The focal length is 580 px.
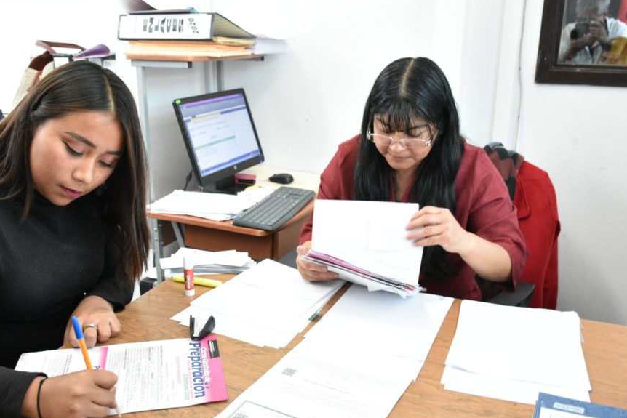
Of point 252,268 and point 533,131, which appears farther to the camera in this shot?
point 533,131

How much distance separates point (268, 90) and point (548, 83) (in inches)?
48.1

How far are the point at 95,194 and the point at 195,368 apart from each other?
524mm

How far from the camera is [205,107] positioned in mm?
2356

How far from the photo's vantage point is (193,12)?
7.24ft

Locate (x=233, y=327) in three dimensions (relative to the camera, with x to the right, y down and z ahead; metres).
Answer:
(-0.16, 0.24, 1.17)

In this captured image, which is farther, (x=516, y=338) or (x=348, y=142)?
(x=348, y=142)

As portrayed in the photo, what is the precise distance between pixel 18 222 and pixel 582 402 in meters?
1.03

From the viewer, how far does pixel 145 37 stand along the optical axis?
2211 millimetres

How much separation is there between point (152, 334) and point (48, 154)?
0.40 m

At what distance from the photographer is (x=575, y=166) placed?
2313 millimetres

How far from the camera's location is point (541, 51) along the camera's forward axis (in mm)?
2271

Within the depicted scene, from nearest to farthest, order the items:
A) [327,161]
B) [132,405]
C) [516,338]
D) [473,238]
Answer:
[132,405] < [516,338] < [473,238] < [327,161]

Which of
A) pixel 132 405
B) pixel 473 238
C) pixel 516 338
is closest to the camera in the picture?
pixel 132 405

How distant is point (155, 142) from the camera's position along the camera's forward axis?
2385 millimetres

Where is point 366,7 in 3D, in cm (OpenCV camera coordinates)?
(22, -85, 250)

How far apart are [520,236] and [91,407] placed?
3.70 ft

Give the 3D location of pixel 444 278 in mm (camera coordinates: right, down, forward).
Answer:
(351, 186, 1581)

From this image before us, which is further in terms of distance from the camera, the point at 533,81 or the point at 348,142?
the point at 533,81

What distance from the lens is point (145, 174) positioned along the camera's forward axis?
4.23 feet

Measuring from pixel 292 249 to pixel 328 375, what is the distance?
1.28 m

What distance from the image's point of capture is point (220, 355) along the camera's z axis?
107 centimetres

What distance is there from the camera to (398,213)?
1.25 m
